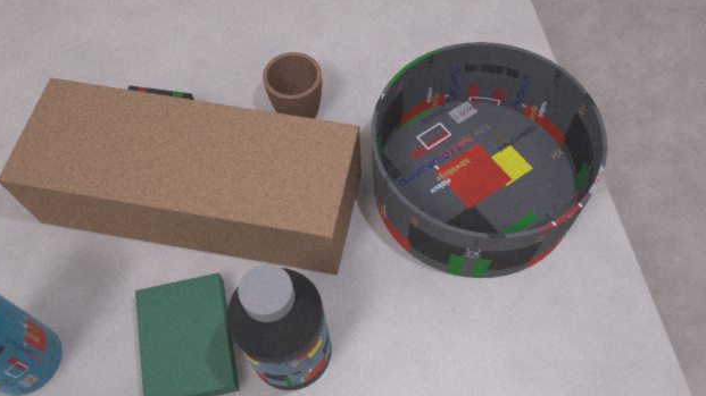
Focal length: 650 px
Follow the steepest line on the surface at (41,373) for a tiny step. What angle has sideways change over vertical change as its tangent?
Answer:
approx. 0°
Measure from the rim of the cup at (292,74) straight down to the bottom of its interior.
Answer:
approx. 45 mm
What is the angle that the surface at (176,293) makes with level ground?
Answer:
approx. 0°
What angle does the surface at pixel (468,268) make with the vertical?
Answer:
approx. 2°
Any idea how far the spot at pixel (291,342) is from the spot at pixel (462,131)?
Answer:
approx. 258 mm
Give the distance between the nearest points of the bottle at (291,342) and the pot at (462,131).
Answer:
approx. 86 mm
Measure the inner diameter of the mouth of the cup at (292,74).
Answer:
approx. 41 mm
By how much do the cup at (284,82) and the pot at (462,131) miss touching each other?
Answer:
approx. 59 mm
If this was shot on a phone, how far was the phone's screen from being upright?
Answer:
approx. 61°
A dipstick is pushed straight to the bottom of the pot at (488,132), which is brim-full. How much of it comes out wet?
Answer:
approx. 68 mm
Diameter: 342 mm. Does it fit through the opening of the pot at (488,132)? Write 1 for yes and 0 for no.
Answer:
0
